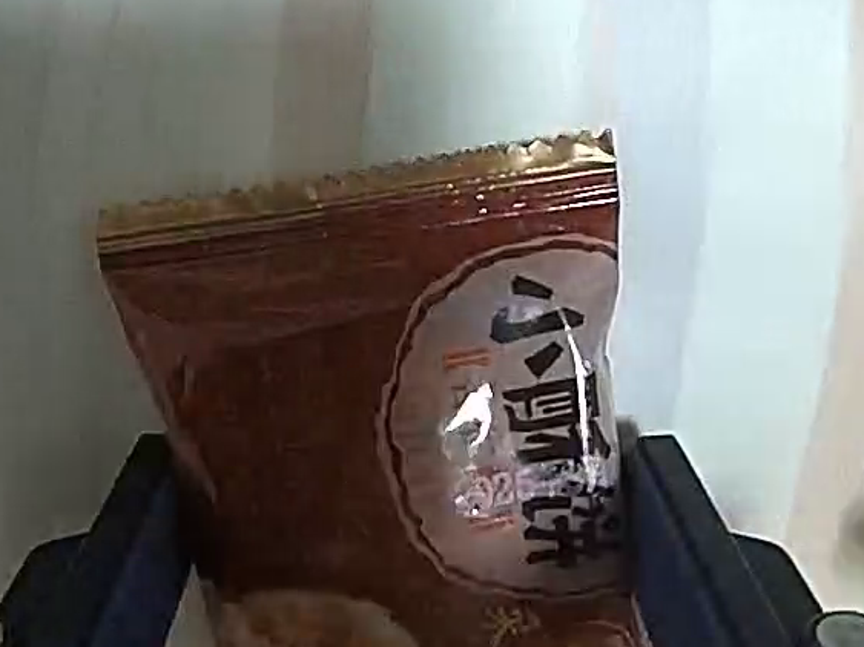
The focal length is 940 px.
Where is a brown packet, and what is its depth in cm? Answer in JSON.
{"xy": [375, 367], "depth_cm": 10.1}
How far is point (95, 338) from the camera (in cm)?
11.4
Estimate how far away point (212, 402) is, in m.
0.10
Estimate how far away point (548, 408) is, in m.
0.10
